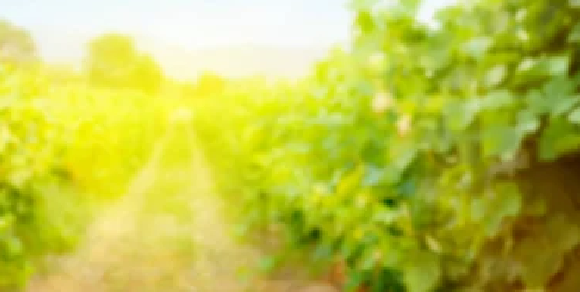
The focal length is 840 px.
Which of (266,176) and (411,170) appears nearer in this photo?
(411,170)

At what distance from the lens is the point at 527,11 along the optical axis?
2794mm

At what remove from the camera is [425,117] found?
10.0ft

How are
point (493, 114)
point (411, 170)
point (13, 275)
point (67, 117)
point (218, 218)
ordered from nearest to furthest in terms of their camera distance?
point (493, 114) → point (411, 170) → point (13, 275) → point (67, 117) → point (218, 218)

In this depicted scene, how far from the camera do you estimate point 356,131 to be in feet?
15.0

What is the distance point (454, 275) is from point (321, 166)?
2538 millimetres

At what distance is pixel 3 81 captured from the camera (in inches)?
320

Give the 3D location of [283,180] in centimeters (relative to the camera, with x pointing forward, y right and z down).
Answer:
(760, -6, 32)

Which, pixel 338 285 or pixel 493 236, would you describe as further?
pixel 338 285

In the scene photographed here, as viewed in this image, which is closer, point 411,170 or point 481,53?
point 481,53

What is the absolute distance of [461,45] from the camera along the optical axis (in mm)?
2807

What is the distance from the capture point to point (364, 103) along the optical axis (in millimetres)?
4308

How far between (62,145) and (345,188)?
22.3 ft

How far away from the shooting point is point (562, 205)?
8.88ft

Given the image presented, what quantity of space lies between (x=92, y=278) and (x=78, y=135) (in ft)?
13.3

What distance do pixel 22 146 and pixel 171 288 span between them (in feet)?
7.90

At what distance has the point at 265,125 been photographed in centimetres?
1094

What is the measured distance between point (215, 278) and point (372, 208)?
5338 millimetres

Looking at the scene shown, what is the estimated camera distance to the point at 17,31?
75953mm

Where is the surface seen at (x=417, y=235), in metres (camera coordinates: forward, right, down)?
(3.55, 0.54, 0.38)

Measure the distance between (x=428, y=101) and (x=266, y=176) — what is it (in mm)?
6962

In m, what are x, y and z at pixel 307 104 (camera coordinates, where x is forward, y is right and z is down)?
(7.94, 0.16, -0.39)

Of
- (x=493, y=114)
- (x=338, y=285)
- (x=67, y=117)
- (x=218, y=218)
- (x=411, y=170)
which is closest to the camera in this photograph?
(x=493, y=114)
